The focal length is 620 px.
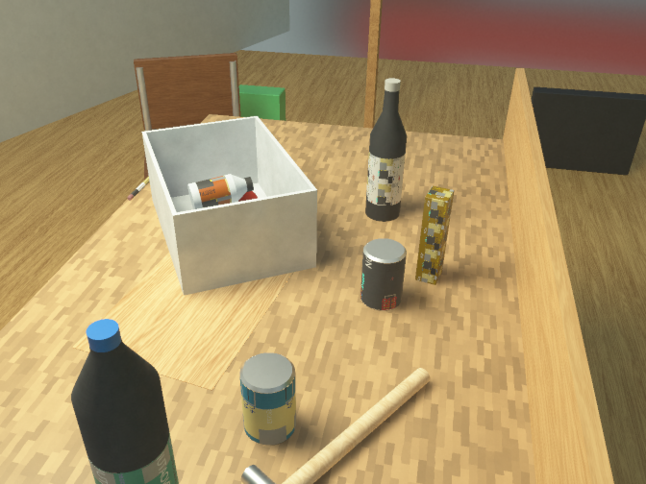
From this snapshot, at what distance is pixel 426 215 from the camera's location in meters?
1.095

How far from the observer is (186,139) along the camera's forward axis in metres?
1.363

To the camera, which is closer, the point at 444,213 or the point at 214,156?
the point at 444,213

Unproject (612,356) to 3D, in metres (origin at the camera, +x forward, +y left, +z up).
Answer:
(2.302, -1.059, -0.420)

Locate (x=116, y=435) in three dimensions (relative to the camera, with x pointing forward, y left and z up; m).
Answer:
(0.596, 0.201, -0.189)

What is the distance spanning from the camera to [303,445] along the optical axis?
0.850m

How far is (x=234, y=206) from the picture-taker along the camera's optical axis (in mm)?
1064

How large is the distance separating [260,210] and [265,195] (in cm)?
35.3

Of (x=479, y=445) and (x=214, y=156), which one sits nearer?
(x=479, y=445)

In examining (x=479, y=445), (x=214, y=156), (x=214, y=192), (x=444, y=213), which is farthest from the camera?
(x=214, y=156)

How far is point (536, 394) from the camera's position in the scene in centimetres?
87.3

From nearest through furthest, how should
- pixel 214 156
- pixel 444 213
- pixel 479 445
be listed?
pixel 479 445 < pixel 444 213 < pixel 214 156

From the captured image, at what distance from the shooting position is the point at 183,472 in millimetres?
808

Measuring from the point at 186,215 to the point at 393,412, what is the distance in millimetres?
465

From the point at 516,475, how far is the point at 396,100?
0.725 m

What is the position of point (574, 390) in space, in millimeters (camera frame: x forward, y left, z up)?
(683, -273, -162)

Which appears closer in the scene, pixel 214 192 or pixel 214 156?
pixel 214 192

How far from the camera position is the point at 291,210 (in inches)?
43.82

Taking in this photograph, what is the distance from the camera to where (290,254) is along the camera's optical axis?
1164 millimetres

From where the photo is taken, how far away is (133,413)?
23.29 inches

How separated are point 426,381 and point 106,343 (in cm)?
52.4

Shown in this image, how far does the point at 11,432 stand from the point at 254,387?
366 mm

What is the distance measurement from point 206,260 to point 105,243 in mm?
293
